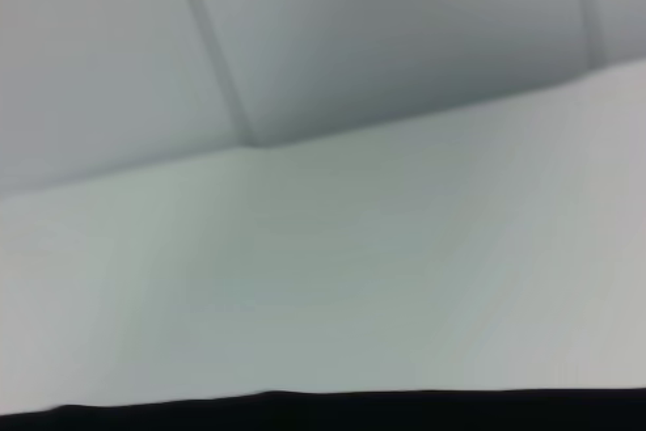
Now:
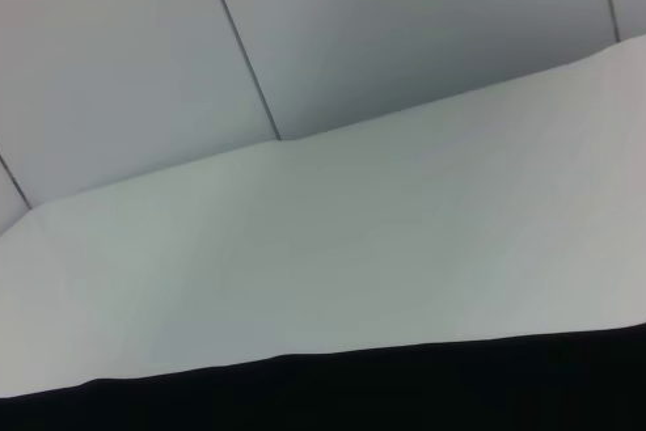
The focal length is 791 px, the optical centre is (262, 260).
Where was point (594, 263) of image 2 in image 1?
[601, 311]
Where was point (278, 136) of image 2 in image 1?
[252, 142]
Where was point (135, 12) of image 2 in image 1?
[109, 4]
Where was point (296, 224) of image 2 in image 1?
[278, 242]
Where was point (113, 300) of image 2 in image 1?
[80, 313]
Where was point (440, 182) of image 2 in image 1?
[430, 207]
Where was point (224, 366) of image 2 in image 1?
[209, 398]
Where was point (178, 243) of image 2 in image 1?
[150, 252]
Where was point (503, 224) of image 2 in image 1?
[501, 259]
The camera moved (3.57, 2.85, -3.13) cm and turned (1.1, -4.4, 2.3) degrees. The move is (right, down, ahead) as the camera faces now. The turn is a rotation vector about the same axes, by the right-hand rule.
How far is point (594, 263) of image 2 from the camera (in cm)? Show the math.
Same point in image 1: (601, 311)
Lens distortion: small
With the camera's turn undone = (601, 311) rotated by (-1.1, 4.4, -2.3) degrees = (678, 313)
Shift in x = 678 - 594 = 84 px
Pixels from centre = 678 - 262 = 416 px
Depth = (focal length × move right - pixels from centre × move ahead) / shift = (791 × 3.57 - 416 × (-3.13)) / 84 = (2823.87 - (-1302.08)) / 84 = 4125.95 / 84 = 49.1 cm
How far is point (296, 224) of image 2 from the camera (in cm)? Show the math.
Same point in image 1: (278, 242)
Lens distortion: small
With the camera's turn undone = (278, 242) rotated by (-1.1, 4.4, -2.3) degrees = (339, 255)
Shift in x = 339 - 296 = 43 px
Pixels from centre = 339 - 262 = 77 px
Depth = (focal length × move right - pixels from centre × move ahead) / shift = (791 × 3.57 - 77 × (-3.13)) / 43 = (2823.87 - (-241.01)) / 43 = 3064.88 / 43 = 71.3 cm
